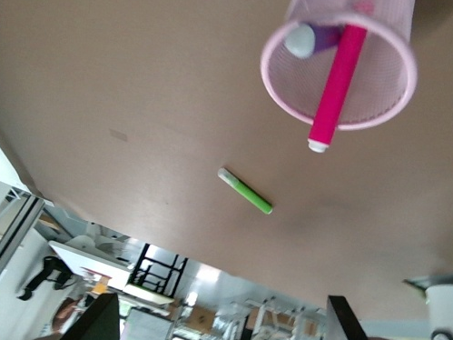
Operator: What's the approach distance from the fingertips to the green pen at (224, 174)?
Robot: 401 millimeters
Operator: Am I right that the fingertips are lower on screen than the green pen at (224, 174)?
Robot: Yes
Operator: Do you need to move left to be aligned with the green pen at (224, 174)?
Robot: Yes
